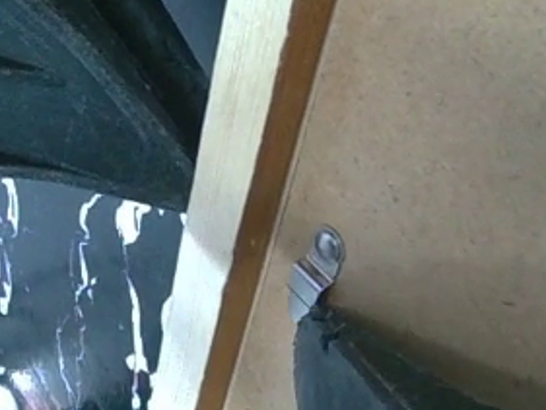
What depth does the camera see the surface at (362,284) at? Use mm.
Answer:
143 millimeters
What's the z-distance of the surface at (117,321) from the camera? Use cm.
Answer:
24.7 centimeters
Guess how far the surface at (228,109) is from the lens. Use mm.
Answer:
143 millimeters
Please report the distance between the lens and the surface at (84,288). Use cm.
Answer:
26.0 centimeters
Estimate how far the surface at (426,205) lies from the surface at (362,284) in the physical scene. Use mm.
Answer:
21 millimeters
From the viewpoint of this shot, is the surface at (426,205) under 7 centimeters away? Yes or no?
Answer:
no
